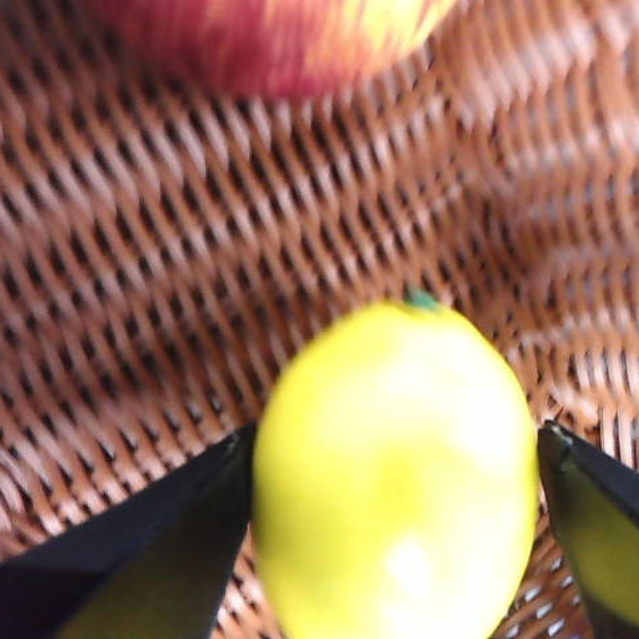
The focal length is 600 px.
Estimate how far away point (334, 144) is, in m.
0.142
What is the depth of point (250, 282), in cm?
14.5
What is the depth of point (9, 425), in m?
0.138
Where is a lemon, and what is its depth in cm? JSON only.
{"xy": [397, 471], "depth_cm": 10.5}
